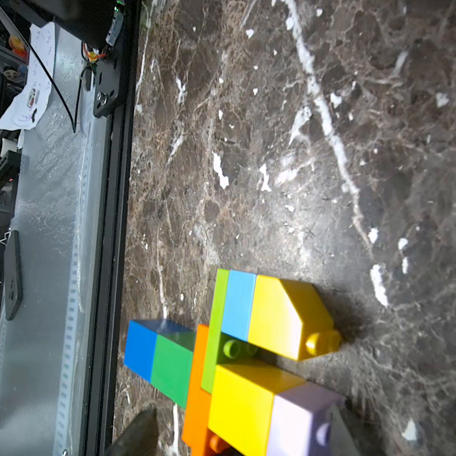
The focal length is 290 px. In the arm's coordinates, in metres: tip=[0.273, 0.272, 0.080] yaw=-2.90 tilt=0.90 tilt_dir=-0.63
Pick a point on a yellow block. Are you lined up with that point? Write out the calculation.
Yellow block: pixel (244, 373)
Going straight down, the gripper lands at: (294, 398)
Gap right in the picture ≈ -0.029 m
Gap up in the picture ≈ 0.006 m
Picture right, in the arm's axes = (cos(yaw), sin(yaw)) = (cos(-2.90), sin(-2.90)) = (-0.971, -0.239)
Picture up, in the arm's axes = (-sin(yaw), cos(yaw)) = (0.239, -0.971)
Move = gap right * picture right + gap up * picture up = -0.029 * (-0.971, -0.239) + 0.006 * (0.239, -0.971) = (0.030, 0.001) m
Target = tip + move = (0.273, 0.272) + (0.030, 0.001) = (0.303, 0.273) m
Distance to move = sqrt(0.030^2 + 0.001^2) = 0.030 m
Lined up (within 0.02 m)? 0.030 >= 0.02, so no
